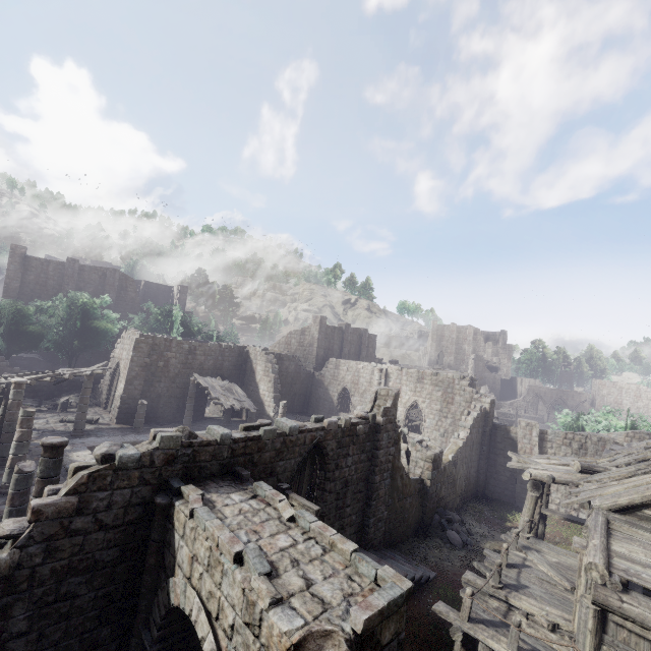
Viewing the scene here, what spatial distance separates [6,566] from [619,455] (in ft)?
67.8

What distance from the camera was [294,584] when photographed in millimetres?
5215

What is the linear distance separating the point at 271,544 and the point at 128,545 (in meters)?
3.74

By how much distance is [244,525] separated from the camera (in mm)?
6723

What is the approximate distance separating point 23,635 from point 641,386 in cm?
8170

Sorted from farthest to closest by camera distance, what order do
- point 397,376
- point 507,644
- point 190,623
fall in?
1. point 397,376
2. point 507,644
3. point 190,623

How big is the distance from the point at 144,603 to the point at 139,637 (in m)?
0.67

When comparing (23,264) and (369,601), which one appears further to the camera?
(23,264)

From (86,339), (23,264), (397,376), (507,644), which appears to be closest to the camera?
(507,644)

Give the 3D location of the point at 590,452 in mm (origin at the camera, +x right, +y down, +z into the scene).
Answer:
(18507, 8845, 22734)

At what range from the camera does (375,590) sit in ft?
17.4

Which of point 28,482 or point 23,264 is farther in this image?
point 23,264

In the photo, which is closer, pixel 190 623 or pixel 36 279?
pixel 190 623

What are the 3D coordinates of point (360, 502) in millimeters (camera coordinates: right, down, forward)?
(1503, 7605, 13945)

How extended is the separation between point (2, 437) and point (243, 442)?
14.3 m

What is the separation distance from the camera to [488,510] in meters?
22.8

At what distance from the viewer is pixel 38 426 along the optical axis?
21.5 m

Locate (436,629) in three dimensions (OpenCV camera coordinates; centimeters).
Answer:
(380, 1036, 1111)

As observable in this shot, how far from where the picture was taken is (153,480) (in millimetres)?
7727

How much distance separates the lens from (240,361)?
32.0 m

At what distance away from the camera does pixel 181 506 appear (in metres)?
7.17

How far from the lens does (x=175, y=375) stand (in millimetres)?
27469

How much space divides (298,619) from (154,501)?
15.3ft
